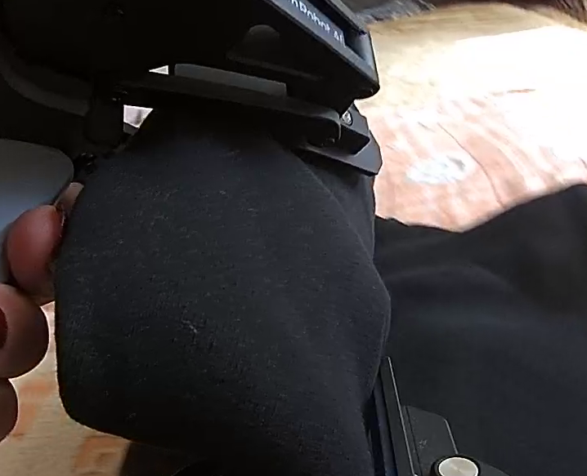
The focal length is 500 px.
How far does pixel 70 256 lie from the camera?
0.069m

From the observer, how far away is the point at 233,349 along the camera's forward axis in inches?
2.64

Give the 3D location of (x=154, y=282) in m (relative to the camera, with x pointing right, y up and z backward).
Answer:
(-0.019, -0.006, -0.068)

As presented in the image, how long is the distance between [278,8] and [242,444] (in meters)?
0.068

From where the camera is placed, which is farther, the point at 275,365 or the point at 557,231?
the point at 557,231

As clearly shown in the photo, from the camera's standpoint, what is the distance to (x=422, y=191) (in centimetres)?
41.4

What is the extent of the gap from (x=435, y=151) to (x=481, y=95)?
20.9 centimetres

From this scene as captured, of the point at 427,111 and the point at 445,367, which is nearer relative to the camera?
the point at 445,367

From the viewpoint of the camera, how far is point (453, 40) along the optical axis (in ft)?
3.373

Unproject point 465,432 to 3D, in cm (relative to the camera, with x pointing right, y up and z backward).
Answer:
(6.0, -7.0, -16.2)

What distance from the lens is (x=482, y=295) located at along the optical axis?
0.238 m

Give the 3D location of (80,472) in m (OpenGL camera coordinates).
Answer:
(-0.101, -0.107, -0.199)

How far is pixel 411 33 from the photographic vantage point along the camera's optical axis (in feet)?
3.976

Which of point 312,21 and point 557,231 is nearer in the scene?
point 312,21

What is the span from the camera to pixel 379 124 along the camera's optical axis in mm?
603

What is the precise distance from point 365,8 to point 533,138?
5.125 ft

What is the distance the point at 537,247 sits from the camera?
0.255 metres

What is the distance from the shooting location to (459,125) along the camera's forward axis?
1.761 ft

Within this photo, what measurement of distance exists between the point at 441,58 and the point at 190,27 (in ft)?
2.986

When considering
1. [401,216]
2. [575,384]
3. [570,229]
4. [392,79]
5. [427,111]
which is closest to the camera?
[575,384]

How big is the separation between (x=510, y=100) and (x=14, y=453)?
0.623 meters

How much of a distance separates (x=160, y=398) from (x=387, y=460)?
0.039 m

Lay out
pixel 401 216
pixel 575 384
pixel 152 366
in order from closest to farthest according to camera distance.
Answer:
1. pixel 152 366
2. pixel 575 384
3. pixel 401 216
